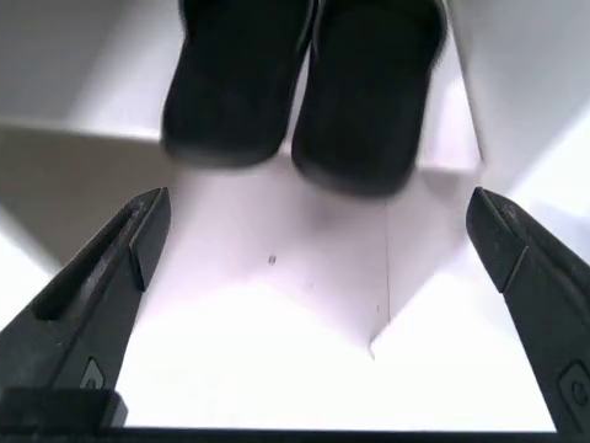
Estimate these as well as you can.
1. Please tell me the depth of the spot at <304, 101> as seen from the camera. Measure in centimeters. Roughly is fine. Just the number.
26
2. Is the spot at <173, 71> in excess of 59 centimetres from the lens? (yes/no)
No.
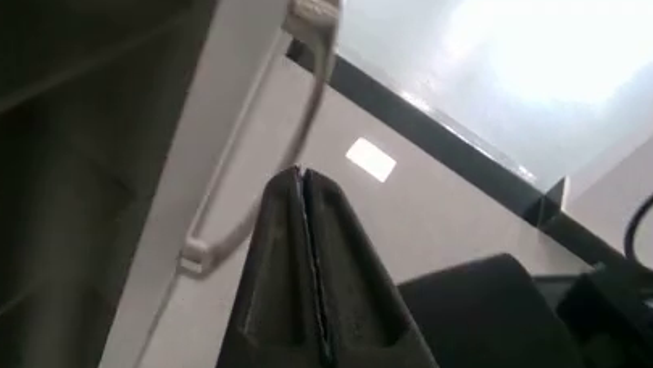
3. Please tell me the depth of the spot at <495, 318> as seen from the camera. Measure in centimeters. Roughly is fine. Just the number.
28
4. Is the spot at <544, 347> in excess of 10 centimetres from the lens? (yes/no)
Yes.
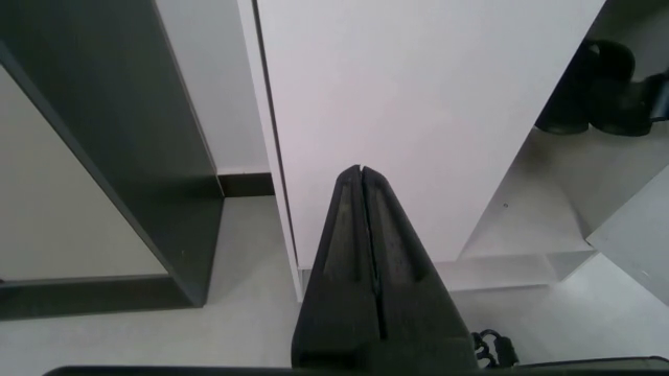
5. Please tell me the depth of the dark panel @ <115, 157> as seen from the camera. Measure in centimeters. Roughly is fine. Just the number.
40
6. Is the spot at <333, 28> in excess of 15 centimetres from the lens? (yes/no)
Yes.
